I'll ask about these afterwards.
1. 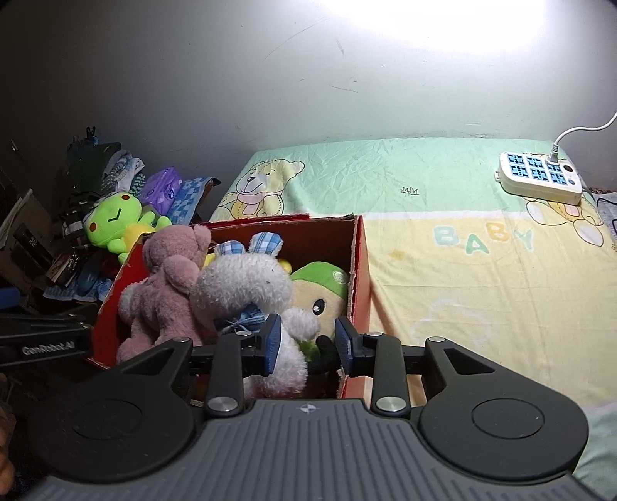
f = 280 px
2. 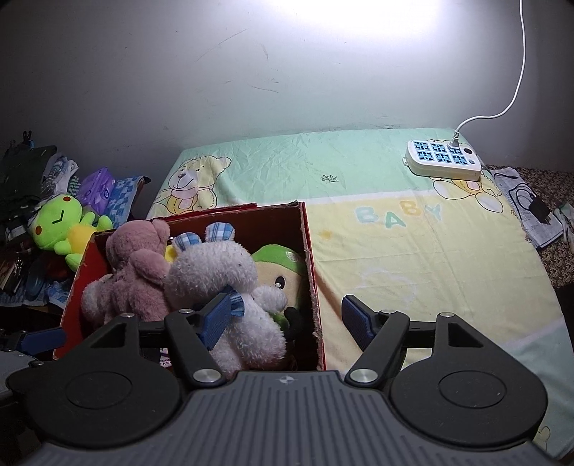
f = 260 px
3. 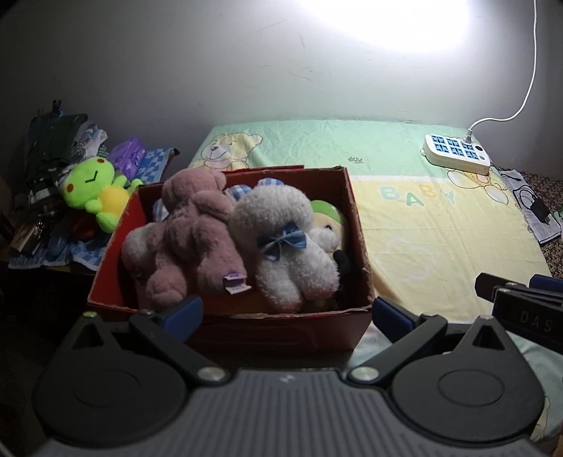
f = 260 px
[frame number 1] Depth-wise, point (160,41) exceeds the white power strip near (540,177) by 12.1 cm.
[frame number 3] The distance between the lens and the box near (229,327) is 20.6 cm.
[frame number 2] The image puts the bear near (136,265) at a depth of 20.2 cm.
